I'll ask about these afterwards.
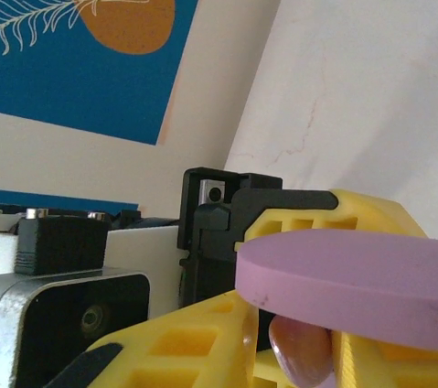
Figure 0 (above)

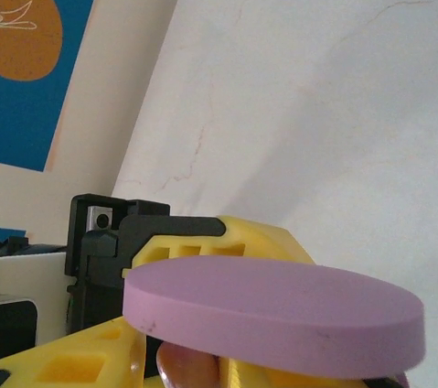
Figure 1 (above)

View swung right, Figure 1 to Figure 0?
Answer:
no
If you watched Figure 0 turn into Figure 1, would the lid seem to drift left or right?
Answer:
left
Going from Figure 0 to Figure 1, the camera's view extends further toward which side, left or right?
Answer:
right
